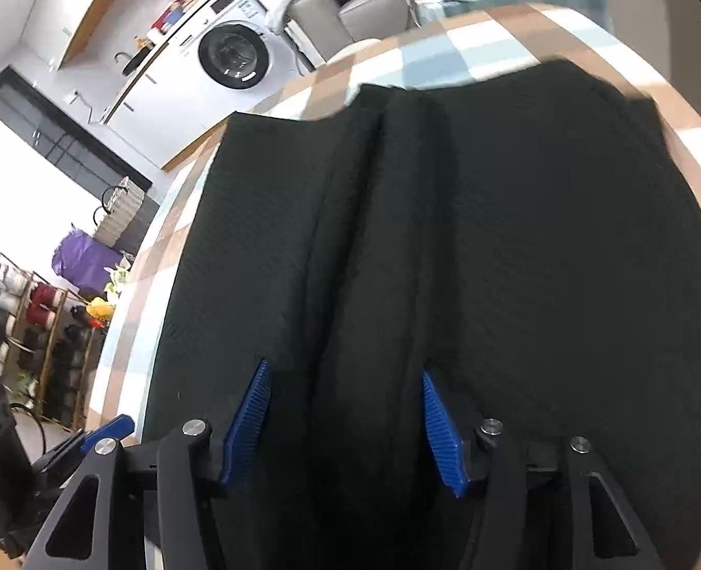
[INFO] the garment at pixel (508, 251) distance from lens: 13.8 centimetres
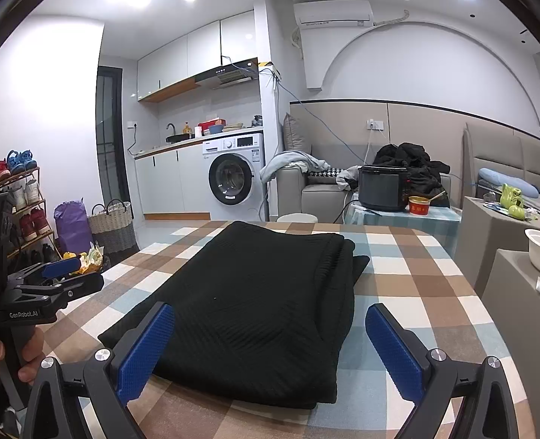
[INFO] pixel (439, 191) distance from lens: 120.4 centimetres
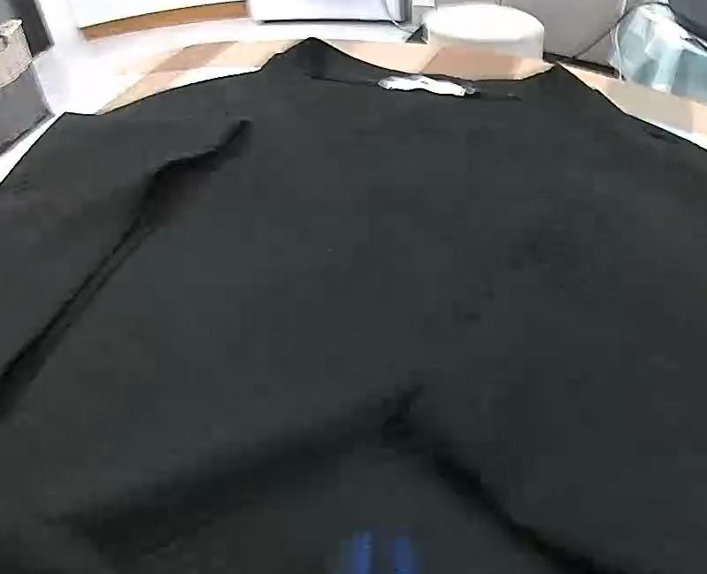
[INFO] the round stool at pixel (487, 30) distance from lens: 121.5 centimetres
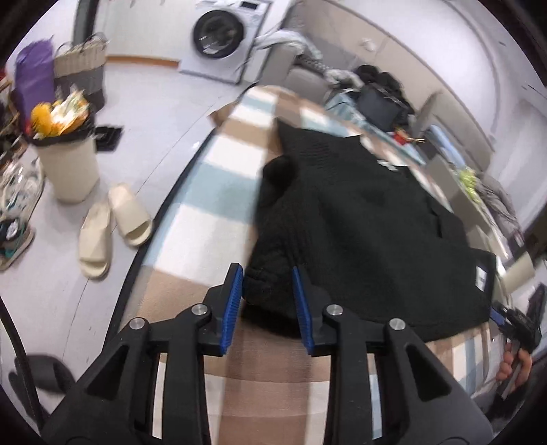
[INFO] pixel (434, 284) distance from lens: 21.7 centimetres
